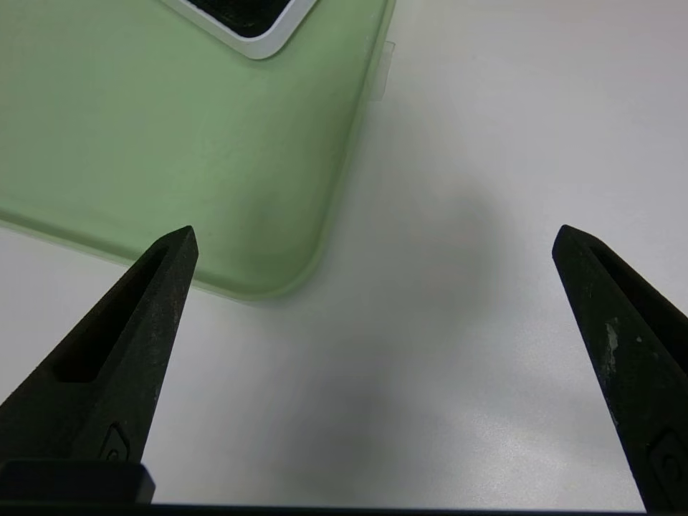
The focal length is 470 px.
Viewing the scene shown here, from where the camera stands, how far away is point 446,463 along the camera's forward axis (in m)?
0.20

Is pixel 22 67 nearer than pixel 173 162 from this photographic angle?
No

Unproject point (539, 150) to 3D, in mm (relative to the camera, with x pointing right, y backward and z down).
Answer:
(87, -209, -48)

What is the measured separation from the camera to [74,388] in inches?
2.69

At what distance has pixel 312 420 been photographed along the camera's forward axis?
8.41 inches

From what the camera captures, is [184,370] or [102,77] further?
[102,77]

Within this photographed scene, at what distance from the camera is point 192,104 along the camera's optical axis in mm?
241

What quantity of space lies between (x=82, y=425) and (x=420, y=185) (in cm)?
17.9

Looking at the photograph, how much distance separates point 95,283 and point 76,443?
20.6cm

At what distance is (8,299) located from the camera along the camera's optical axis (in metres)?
0.25

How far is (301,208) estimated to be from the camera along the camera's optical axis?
224mm

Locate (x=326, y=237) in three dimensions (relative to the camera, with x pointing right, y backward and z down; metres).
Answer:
(-0.008, -0.221, -0.010)

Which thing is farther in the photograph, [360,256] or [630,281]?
[360,256]

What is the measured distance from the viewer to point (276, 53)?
0.24 meters

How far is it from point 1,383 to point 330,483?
187 mm

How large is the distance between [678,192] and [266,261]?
0.18 metres

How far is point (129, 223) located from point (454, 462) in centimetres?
19.6

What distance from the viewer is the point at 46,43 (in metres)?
0.26

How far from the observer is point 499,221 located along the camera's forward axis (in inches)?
8.21

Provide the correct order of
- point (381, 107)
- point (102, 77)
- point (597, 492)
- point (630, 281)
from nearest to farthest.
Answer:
point (630, 281) → point (597, 492) → point (381, 107) → point (102, 77)

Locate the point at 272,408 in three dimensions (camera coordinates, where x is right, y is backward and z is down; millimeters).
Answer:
(-34, -218, 71)

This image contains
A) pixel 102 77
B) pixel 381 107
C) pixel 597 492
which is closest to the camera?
pixel 597 492

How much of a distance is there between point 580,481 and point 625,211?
4.51 inches
